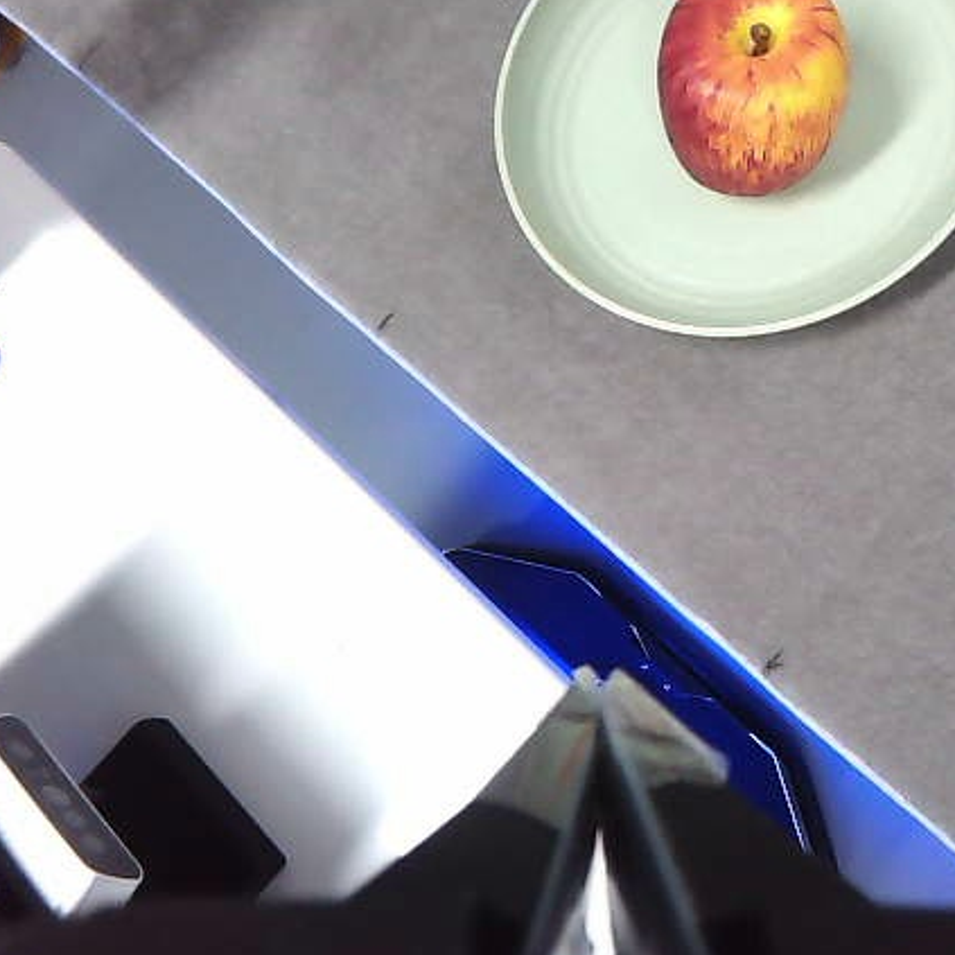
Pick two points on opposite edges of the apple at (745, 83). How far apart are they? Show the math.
Real span ≈ 6.8 cm
Edges: (658, 83), (847, 83)
Span in the image = 847 − 658 = 189 px
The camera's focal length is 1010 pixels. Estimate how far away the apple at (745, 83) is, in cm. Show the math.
Distance from the camera = focal length × real span ÷ span in the image = 1010 × 6.8 ÷ 189 = 36.3 cm
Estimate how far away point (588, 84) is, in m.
0.443
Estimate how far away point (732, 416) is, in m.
0.405
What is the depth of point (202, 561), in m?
0.442
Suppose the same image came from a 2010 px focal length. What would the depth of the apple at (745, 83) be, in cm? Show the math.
Distance from the camera = focal length × real span ÷ span in the image = 2010 × 6.8 ÷ 189 = 72.3 cm
